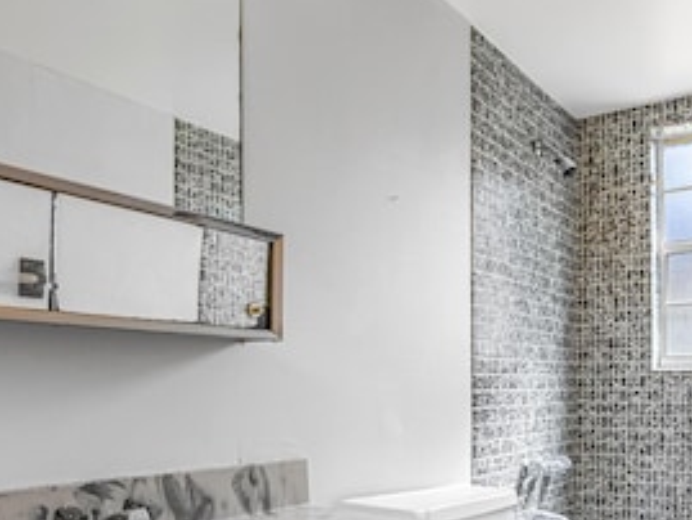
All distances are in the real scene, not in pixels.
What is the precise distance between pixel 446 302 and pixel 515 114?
2.96 ft

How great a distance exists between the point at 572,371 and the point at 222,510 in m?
1.86

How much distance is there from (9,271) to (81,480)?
0.37 m

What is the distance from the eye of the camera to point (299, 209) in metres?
1.74

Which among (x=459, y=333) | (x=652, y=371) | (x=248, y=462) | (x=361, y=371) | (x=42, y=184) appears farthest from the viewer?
(x=652, y=371)

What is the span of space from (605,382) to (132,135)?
212cm

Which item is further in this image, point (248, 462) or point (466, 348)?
point (466, 348)

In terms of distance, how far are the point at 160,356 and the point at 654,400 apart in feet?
6.67

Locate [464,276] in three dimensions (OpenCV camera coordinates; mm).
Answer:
(415, 59, 2232)

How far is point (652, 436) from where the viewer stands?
251cm

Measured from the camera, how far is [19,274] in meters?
1.22

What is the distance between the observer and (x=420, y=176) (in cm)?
213

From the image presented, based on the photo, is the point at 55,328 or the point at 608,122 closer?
the point at 55,328

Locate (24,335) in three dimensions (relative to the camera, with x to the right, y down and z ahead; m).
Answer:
(-0.50, 0.14, 1.26)

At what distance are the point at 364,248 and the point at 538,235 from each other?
106 centimetres

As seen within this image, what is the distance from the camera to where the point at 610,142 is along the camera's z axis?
2893 millimetres

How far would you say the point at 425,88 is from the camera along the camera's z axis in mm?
2193

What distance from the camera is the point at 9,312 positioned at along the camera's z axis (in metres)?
1.19

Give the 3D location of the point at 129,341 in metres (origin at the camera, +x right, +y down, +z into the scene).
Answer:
(-0.39, 0.17, 1.39)

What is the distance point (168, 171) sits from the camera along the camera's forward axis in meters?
1.48

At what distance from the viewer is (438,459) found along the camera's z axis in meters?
2.00

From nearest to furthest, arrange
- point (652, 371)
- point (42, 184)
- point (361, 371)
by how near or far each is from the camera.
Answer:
1. point (42, 184)
2. point (361, 371)
3. point (652, 371)

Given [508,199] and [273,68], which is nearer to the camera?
[273,68]
